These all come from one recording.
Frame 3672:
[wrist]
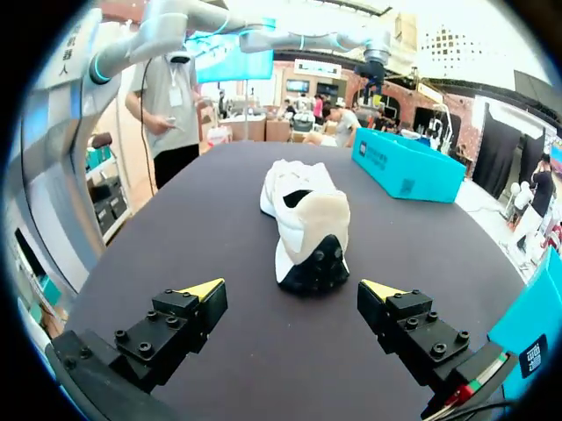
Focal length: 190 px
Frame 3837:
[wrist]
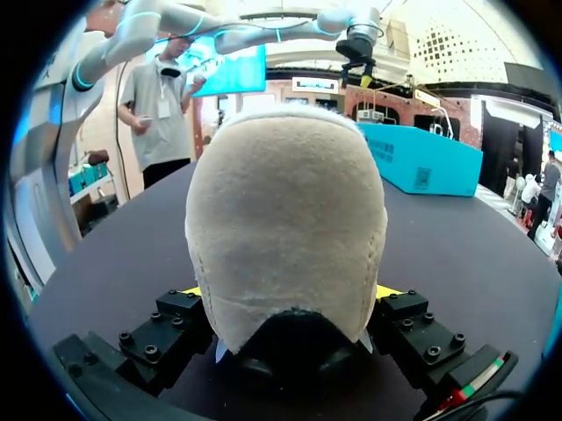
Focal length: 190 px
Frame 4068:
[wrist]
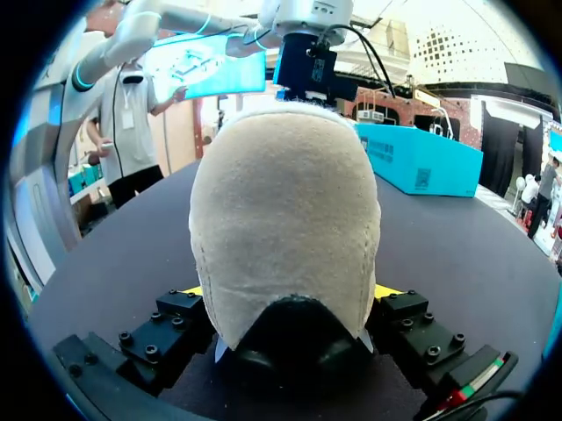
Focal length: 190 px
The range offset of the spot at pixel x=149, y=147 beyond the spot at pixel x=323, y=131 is 681 mm.
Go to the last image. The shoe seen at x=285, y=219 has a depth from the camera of 56 mm.
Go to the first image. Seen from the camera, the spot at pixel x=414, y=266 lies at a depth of 248 mm.
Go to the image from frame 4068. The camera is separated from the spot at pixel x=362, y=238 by 61 mm.
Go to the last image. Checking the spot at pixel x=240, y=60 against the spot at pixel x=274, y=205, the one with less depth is the spot at pixel x=274, y=205.
